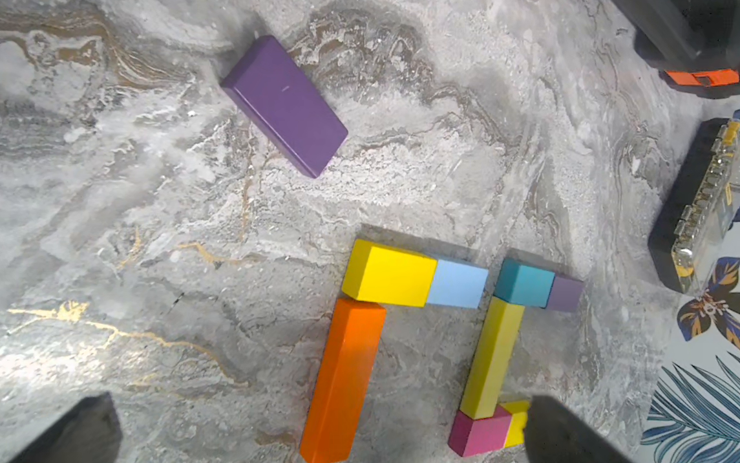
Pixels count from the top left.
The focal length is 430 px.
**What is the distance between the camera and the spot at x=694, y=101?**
56.9 cm

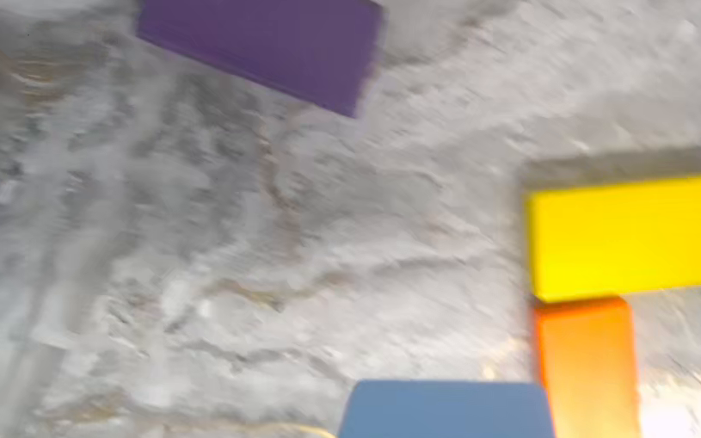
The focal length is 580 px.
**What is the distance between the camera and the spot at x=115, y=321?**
18.8 cm

